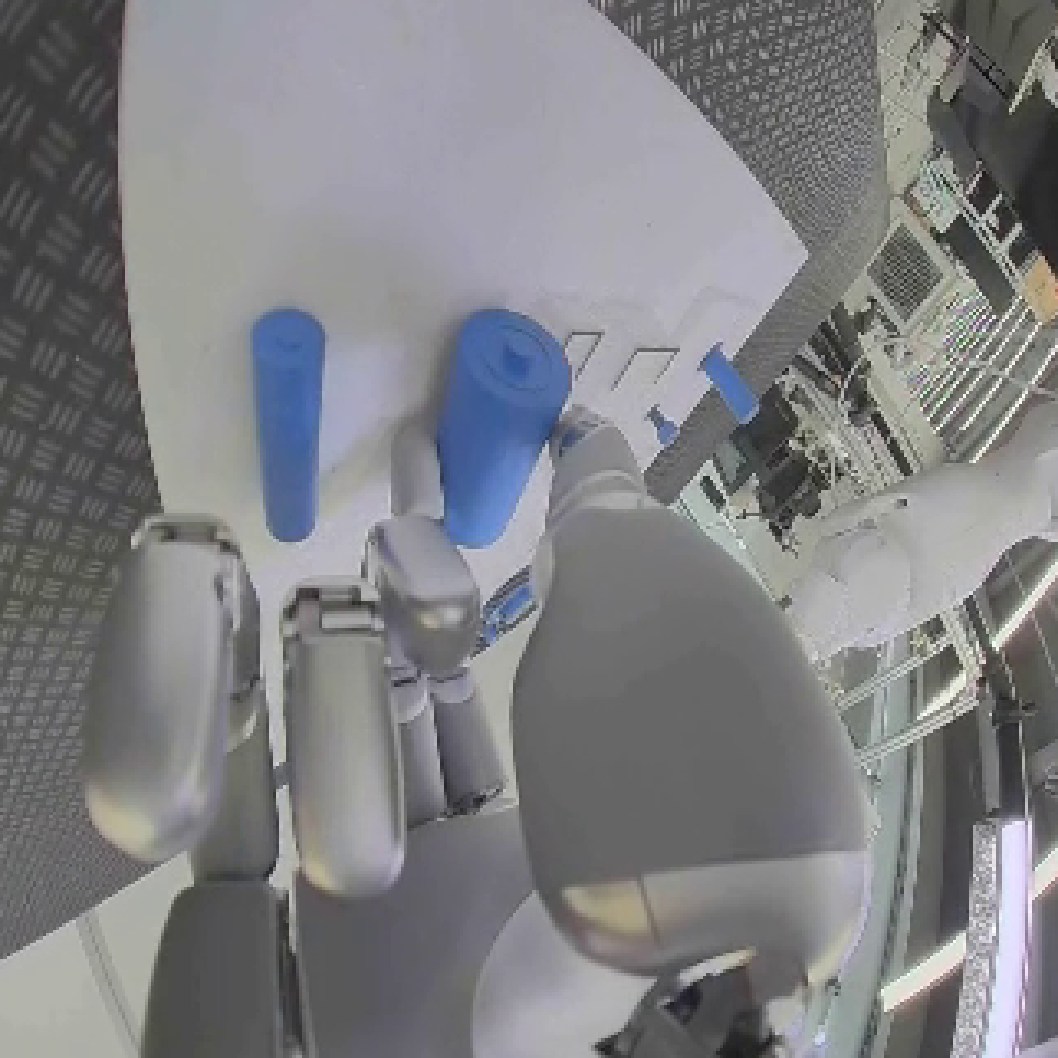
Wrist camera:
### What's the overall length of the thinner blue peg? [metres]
0.046

